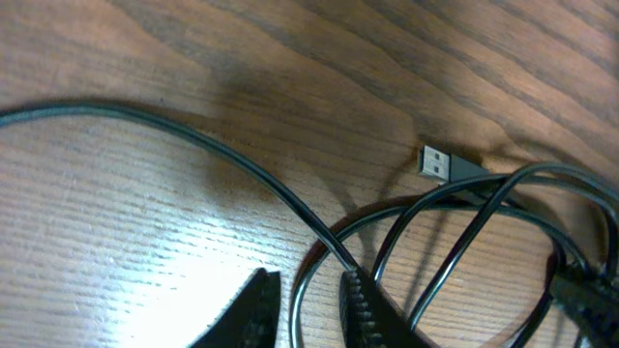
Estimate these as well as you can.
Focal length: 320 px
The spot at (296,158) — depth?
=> About 12.1cm from the camera.
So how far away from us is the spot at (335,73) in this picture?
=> It's 11.7cm away.
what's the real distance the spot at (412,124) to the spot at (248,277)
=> Estimated: 9.1cm.
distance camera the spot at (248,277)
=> About 12.7cm.
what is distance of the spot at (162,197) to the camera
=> Approximately 11.4cm.
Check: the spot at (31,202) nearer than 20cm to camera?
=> Yes
